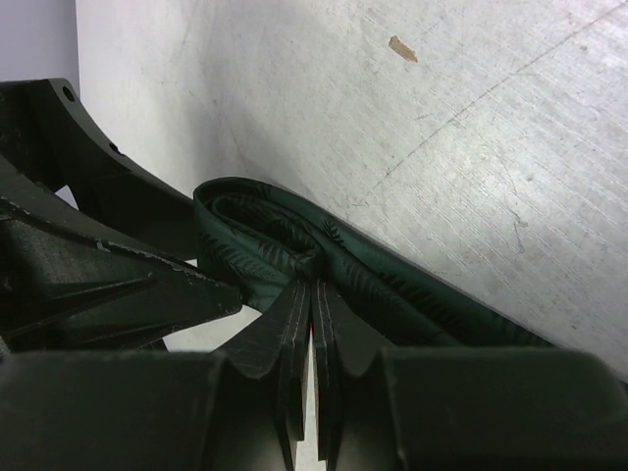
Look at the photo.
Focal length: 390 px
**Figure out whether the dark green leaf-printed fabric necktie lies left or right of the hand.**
The answer is left.

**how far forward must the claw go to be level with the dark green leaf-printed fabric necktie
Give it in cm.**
Approx. 1.9cm.

